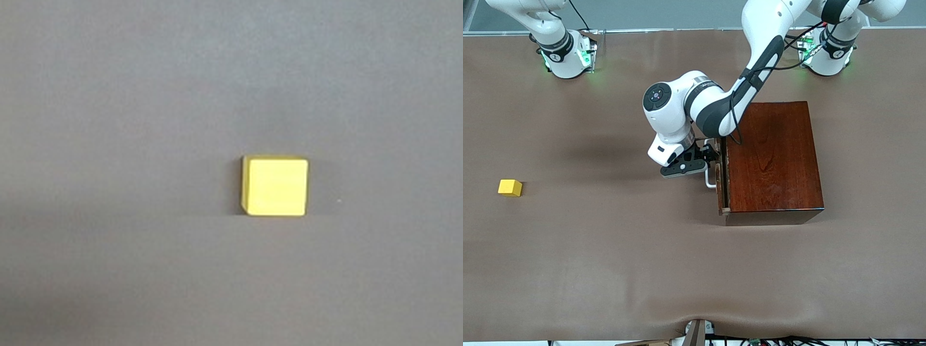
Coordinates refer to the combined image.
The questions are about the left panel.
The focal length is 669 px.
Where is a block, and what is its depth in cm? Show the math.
Position in the image: (274, 187)
Edge pixels: (242, 185), (307, 187)
Span in the image = √((307 − 242)² + (187 − 185)²) = 65 px
Actual span ≈ 5.6 cm
Depth = focal length × actual span / span in the image = 669 × 5.6 / 65 = 57.6 cm
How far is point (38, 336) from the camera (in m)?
0.66
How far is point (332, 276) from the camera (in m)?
0.64
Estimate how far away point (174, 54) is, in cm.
60.3
